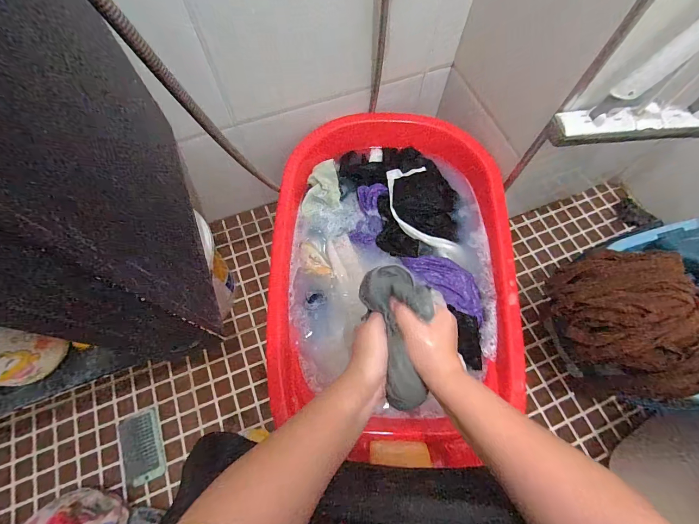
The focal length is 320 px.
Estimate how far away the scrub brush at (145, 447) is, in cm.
70.2
